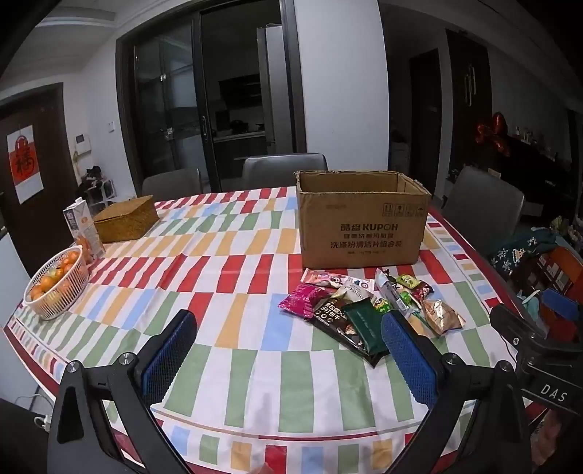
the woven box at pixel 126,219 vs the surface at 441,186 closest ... the woven box at pixel 126,219
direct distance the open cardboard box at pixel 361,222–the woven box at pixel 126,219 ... 664 millimetres
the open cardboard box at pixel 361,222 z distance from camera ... 357 millimetres
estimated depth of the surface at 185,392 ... 225 millimetres
